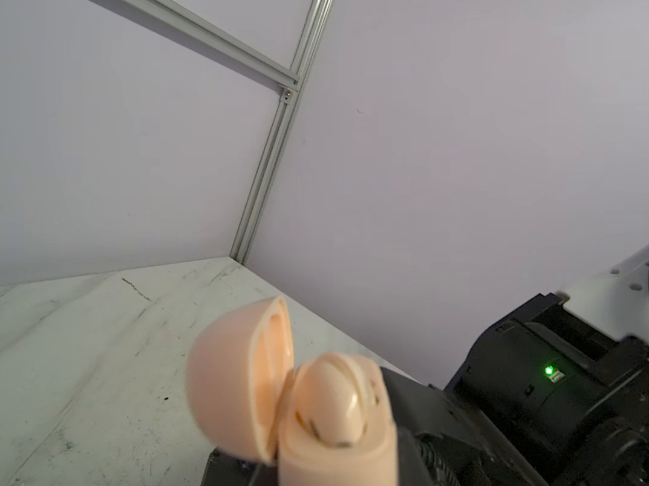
<question>how wide would u say the lid is
Report lengths in centimeters. Return JSON.</question>
<answer>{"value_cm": 1.9}</answer>
<question>Could you estimate how far the lid is from the camera? Report lengths in centimeters. Return JSON.</question>
<answer>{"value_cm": 7.7}</answer>
<question>Please compute the straight-line distance between the pinkish-cream charging case at (306, 421) and the lid at (242, 350). Report lengths in centimeters. Return JSON.</question>
<answer>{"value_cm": 1.7}</answer>
